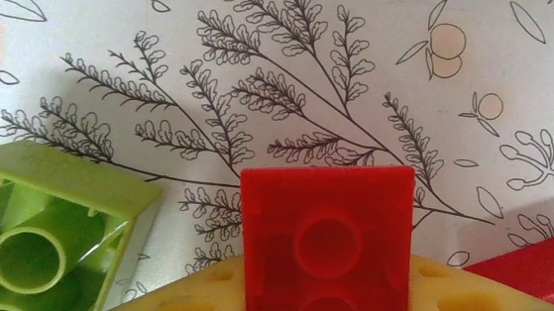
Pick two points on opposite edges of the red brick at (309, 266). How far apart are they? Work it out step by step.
Physical size ≈ 2.9 cm
Edge pixels: (245, 266), (408, 266)
Size in pixels = 408 − 245 = 163 px
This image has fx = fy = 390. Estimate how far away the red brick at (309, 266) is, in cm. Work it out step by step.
Depth = focal length × physical size / size in pixels = 390 × 2.9 / 163 = 6.9 cm
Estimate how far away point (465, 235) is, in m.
0.103
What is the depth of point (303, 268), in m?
0.068
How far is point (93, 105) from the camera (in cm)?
8.9
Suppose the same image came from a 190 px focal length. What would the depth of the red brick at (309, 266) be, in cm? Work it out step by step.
Depth = focal length × physical size / size in pixels = 190 × 2.9 / 163 = 3.4 cm
